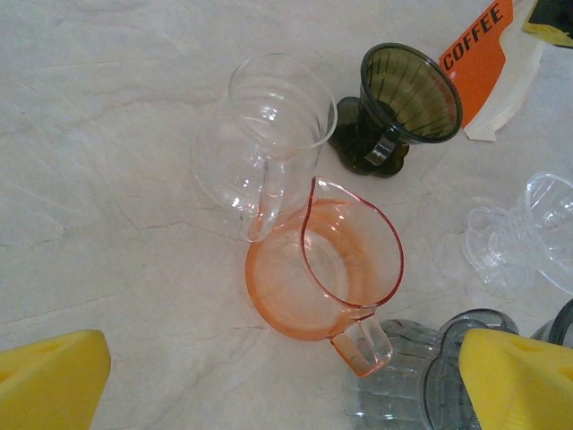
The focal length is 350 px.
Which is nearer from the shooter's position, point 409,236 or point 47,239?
point 47,239

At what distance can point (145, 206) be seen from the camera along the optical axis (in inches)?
10.79

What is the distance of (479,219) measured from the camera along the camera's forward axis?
395 millimetres

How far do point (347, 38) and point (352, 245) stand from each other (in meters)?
0.277

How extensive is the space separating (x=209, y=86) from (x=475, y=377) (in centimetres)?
32.1

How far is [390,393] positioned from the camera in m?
0.226

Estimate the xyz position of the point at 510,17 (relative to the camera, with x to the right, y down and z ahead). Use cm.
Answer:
(25.4, -22.0, 38.6)

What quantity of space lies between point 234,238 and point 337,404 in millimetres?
151

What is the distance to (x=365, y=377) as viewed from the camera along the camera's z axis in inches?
9.84

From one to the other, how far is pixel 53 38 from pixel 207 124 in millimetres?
149

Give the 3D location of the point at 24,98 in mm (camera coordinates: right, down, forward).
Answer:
(-202, -93, 273)

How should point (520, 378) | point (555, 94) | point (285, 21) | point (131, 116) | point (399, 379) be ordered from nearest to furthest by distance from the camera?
point (520, 378) < point (399, 379) < point (131, 116) < point (285, 21) < point (555, 94)

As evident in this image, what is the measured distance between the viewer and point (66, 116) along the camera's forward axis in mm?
279

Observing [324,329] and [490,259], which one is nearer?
[324,329]

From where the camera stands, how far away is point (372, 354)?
0.721ft

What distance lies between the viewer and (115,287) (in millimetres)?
246

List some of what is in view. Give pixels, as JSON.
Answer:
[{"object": "glass jug", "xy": [269, 116]}]

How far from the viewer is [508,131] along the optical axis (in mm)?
480
